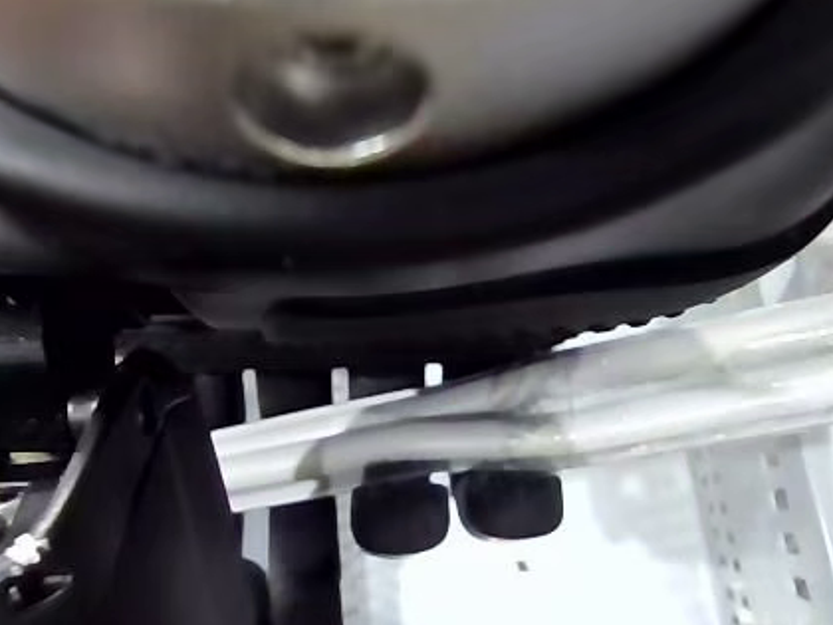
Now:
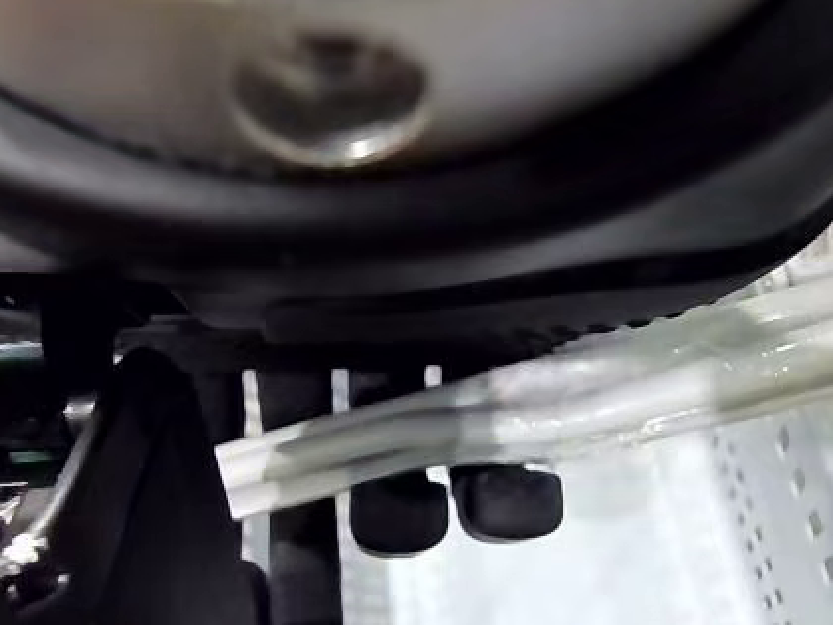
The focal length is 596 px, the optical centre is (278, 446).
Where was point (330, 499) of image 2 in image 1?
on the gripper
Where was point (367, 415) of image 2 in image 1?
moved
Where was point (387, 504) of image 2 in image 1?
on the gripper
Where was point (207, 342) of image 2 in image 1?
on the gripper
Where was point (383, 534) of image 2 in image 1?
on the gripper
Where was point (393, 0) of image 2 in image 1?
on the gripper
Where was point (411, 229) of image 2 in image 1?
on the gripper
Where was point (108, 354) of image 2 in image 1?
on the gripper
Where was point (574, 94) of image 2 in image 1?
on the gripper
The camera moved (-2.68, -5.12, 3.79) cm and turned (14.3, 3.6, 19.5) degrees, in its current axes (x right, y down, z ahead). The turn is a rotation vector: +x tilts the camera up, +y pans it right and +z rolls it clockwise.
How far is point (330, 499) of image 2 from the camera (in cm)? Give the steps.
Match in image 1: it moves with the camera, so can't triangulate
Depth by eye ≈ 11.0 cm
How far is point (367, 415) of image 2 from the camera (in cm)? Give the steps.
Match in image 1: it moved, so can't triangulate
Depth by eye ≈ 9.7 cm
